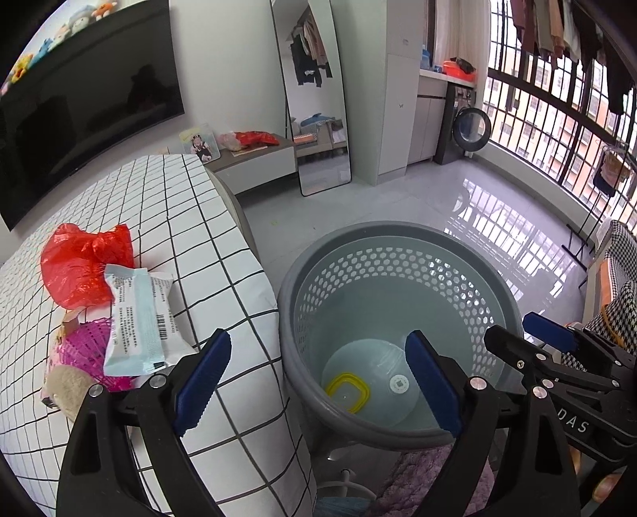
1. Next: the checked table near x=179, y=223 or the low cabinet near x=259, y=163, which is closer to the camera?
The checked table.
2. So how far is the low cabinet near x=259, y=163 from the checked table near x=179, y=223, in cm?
115 centimeters.
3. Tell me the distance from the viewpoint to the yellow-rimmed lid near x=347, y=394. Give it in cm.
38 centimeters.
